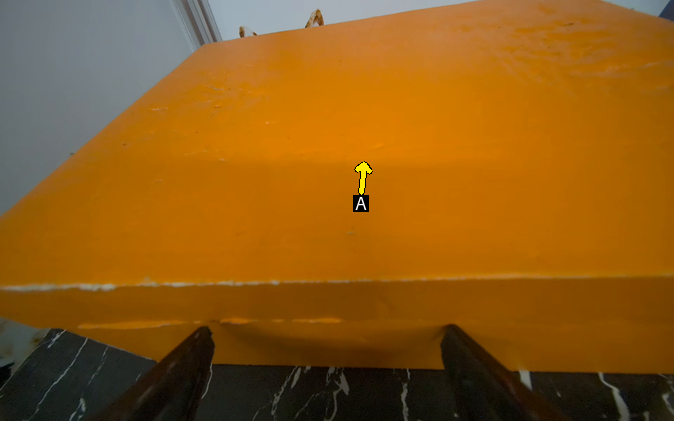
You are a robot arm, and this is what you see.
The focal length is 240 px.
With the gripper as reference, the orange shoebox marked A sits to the right.
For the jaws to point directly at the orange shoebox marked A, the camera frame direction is up.
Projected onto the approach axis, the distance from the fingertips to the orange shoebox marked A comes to 2.8 centimeters.
